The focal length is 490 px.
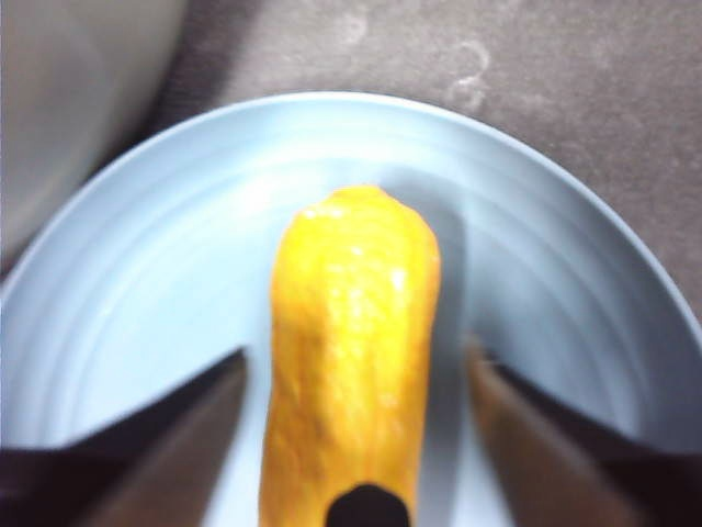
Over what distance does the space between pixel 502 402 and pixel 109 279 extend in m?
0.124

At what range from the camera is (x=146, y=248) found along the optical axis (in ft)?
0.519

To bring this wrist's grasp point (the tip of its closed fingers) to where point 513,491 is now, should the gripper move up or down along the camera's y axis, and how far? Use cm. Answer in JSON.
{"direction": "down", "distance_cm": 2.1}

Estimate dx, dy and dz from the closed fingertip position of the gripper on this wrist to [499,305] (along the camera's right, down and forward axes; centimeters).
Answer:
(3.9, -1.4, 0.3)

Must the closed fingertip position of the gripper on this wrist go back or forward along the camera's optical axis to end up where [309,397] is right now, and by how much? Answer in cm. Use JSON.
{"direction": "back", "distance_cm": 2.6}

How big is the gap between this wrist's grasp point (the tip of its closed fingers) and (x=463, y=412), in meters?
0.032

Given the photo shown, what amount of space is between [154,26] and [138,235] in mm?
62

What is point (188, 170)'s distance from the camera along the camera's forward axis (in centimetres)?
15.0

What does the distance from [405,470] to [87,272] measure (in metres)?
0.115

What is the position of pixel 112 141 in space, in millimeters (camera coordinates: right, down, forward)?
(-74, -36, 148)

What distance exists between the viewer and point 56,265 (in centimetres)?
15.2

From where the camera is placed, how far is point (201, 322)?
156mm

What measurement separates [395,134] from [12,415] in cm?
14.4

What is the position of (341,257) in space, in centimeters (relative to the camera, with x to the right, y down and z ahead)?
(-0.4, -0.1, 11.0)

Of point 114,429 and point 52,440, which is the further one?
point 52,440

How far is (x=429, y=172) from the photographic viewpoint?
0.458 ft

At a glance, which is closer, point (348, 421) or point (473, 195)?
point (348, 421)

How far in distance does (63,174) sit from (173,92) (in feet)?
0.180

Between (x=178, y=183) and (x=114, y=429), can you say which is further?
(x=178, y=183)

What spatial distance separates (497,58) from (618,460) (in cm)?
12.2

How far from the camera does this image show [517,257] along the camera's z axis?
135 millimetres

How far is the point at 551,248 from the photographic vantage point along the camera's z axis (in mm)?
130

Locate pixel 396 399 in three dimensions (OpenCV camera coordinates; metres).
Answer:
(0.008, 0.029, 0.106)

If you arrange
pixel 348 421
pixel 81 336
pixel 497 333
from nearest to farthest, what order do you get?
1. pixel 348 421
2. pixel 497 333
3. pixel 81 336

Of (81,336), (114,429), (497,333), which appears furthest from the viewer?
(81,336)

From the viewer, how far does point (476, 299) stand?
0.138 m

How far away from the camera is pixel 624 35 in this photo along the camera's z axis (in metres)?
0.147
